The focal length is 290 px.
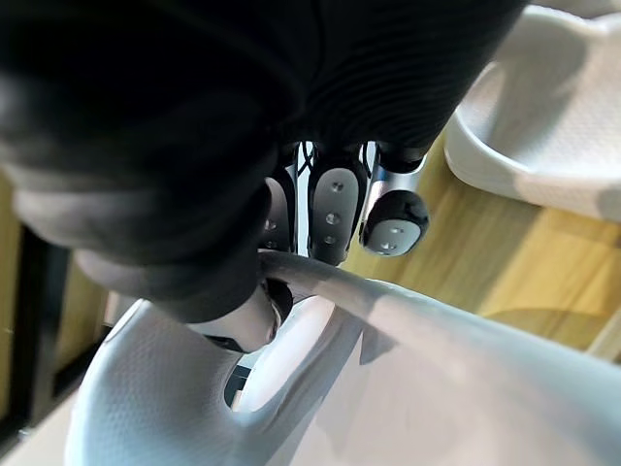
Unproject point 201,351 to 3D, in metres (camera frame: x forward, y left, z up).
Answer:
(0.105, 0.036, -0.038)

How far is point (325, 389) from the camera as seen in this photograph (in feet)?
0.411

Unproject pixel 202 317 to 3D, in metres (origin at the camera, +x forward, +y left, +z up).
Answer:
(0.071, 0.025, -0.018)

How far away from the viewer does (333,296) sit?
4.00 inches

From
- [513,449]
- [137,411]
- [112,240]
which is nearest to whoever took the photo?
[112,240]

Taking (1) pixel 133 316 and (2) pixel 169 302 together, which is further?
(1) pixel 133 316

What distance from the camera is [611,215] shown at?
0.126 meters

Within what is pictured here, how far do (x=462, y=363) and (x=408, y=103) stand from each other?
0.219 ft

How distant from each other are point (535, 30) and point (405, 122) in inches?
6.92

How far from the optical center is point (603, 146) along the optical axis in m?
0.129

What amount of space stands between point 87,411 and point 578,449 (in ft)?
0.417

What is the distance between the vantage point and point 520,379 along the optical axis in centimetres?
7.1

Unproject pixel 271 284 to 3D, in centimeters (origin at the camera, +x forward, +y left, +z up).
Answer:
(10.8, 1.2, -1.5)

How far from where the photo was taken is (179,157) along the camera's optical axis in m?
0.044

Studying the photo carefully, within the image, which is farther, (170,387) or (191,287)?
(170,387)

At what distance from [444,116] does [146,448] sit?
0.133 metres

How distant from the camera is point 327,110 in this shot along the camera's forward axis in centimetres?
6.4

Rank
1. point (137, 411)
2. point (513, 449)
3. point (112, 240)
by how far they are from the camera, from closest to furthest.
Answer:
point (112, 240) < point (513, 449) < point (137, 411)

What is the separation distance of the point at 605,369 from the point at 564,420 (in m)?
0.017

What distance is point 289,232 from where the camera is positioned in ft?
0.367

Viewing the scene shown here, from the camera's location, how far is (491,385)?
0.075 meters

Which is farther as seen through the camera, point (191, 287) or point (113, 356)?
point (113, 356)
